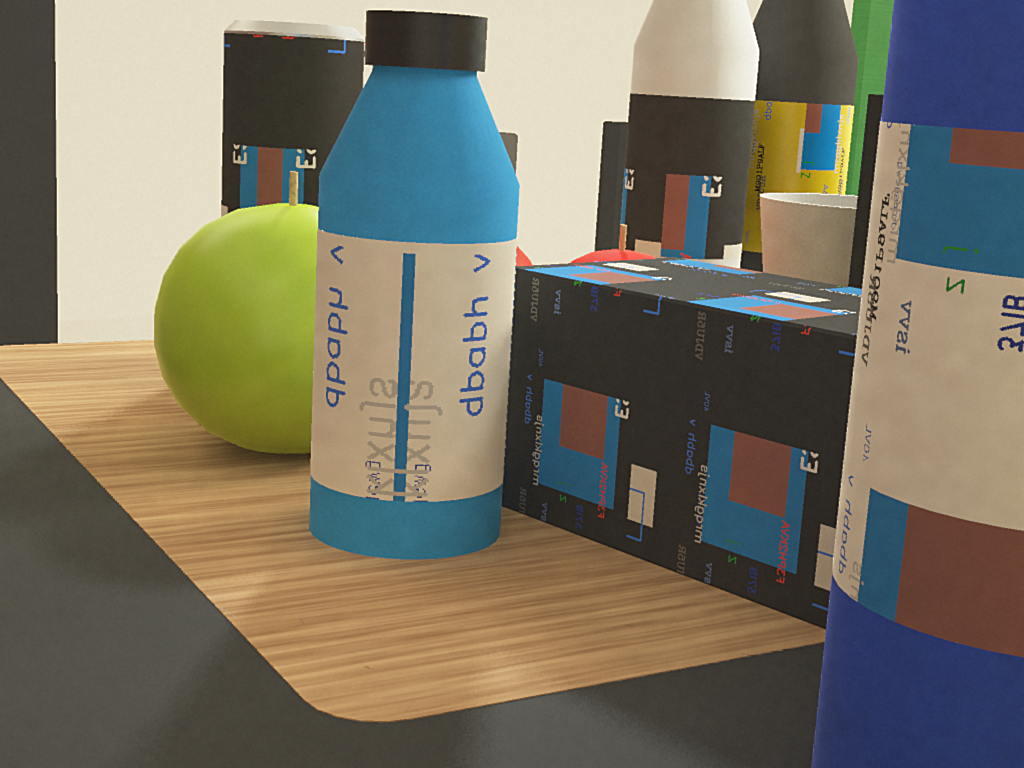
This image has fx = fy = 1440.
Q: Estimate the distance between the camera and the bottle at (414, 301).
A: Roughly 34.4 cm
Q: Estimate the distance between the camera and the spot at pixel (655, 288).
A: Roughly 36.8 cm
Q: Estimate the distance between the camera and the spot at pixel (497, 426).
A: Roughly 36.5 cm
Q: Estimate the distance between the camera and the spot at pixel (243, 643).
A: Roughly 30.1 cm
